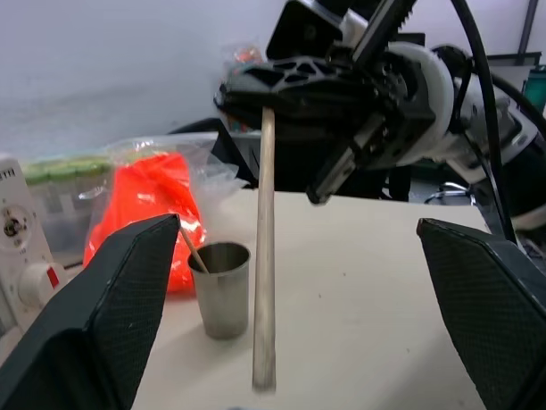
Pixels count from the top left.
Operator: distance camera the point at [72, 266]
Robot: 0.486 metres
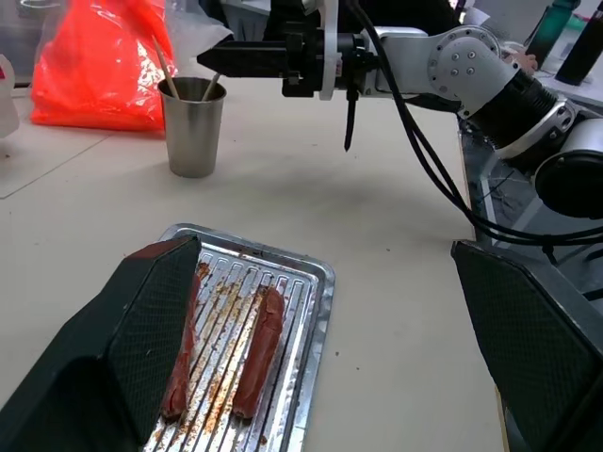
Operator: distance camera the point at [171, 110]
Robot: 0.348 metres
